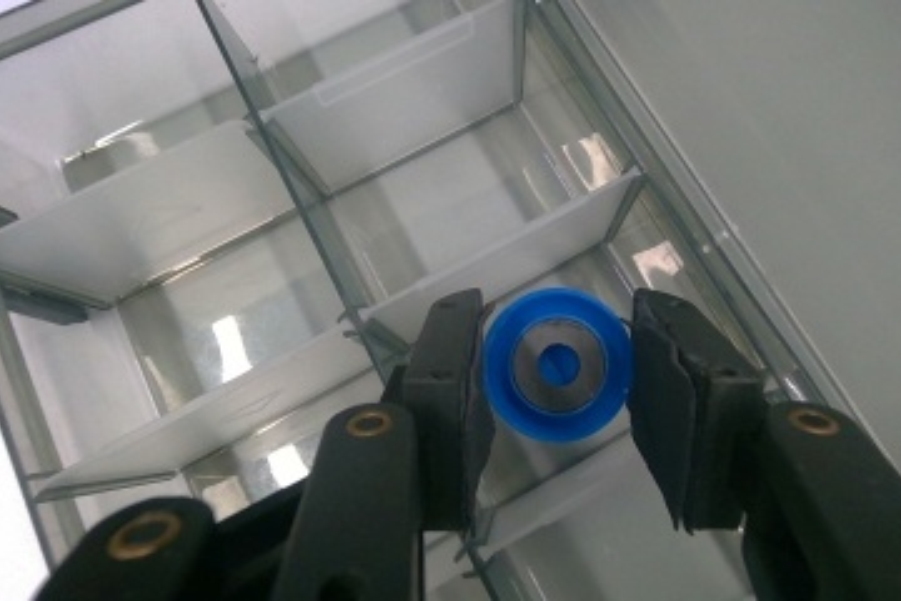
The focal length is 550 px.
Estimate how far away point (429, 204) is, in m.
0.15
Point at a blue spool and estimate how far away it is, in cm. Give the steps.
Pixel: (556, 306)
Edges: (556, 289), (556, 441)
Span in the image = 441 - 289 = 152 px
Real span ≈ 2.6 cm
Depth = focal length * real span / span in the image = 550 * 2.6 / 152 = 9.4 cm
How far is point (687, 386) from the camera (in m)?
0.07
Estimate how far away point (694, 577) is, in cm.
13.2
